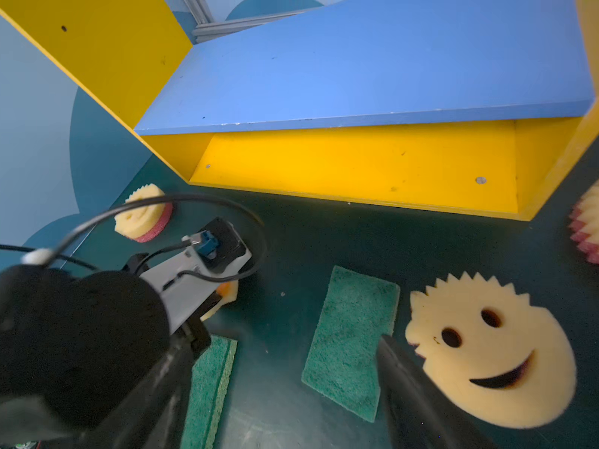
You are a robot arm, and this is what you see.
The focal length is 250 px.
The distance from the camera to the spot at pixel <232, 366> exceeds that to the spot at pixel <187, 326> by 12 centimeters.
From the spot at pixel <187, 326> to the smiley-face sponge at <493, 350> it is 23 centimeters.
The Euclidean distance from the spot at pixel <133, 113> to the spot at pixel <313, 159> measures 29 centimeters.
